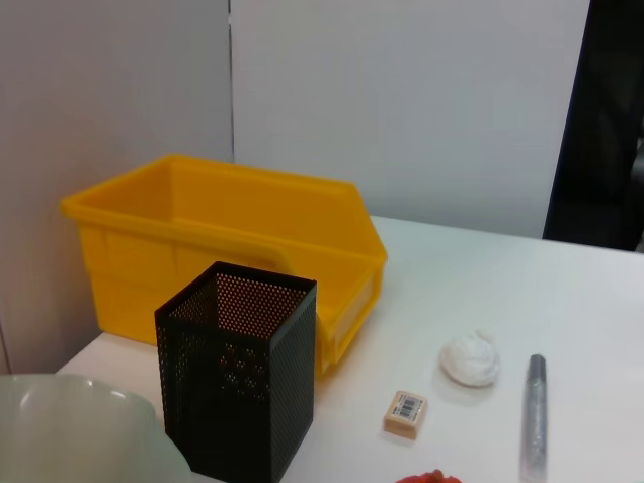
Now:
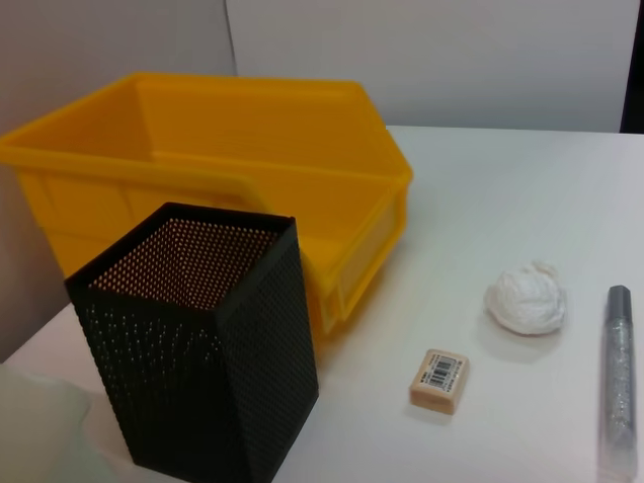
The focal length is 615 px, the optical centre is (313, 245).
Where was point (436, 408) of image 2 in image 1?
[403, 434]
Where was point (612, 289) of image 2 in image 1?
[532, 356]
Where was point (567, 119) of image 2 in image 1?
[502, 222]
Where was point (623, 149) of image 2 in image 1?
[545, 253]
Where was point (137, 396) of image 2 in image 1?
[190, 404]
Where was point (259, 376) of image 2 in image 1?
[285, 394]
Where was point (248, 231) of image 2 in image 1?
[278, 288]
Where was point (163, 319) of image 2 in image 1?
[229, 344]
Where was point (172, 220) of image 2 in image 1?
[218, 275]
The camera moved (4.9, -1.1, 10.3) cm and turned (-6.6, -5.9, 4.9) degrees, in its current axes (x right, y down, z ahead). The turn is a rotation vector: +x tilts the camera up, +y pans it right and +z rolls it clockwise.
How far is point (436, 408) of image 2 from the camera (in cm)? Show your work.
Same point in image 1: (403, 434)
Lens distortion: small
Without the rotation = (403, 434) rotated by (6.6, 5.9, -4.9) degrees = (478, 351)
Parallax in y = 351 − 408 = -57 px
Pixels from centre = 351 − 245 = 106 px
Depth = (focal length × move down − pixels from centre × move ahead) ÷ parallax = (615 × (-1.1) − 106 × 10.3) ÷ (-57) = (-676.5 − 1091.8) ÷ (-57) = -1768.3 ÷ (-57) = 31.0 cm
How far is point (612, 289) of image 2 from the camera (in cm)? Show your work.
Same point in image 1: (532, 356)
Lens distortion: small
Without the rotation = (532, 356) rotated by (6.6, 5.9, -4.9) degrees = (609, 265)
Parallax in y = 265 − 289 = -24 px
Pixels from centre = 265 − 245 = 20 px
Depth = (focal length × move down − pixels from centre × move ahead) ÷ parallax = (615 × (-1.1) − 20 × 10.3) ÷ (-24) = (-676.5 − 206) ÷ (-24) = -882.5 ÷ (-24) = 36.8 cm
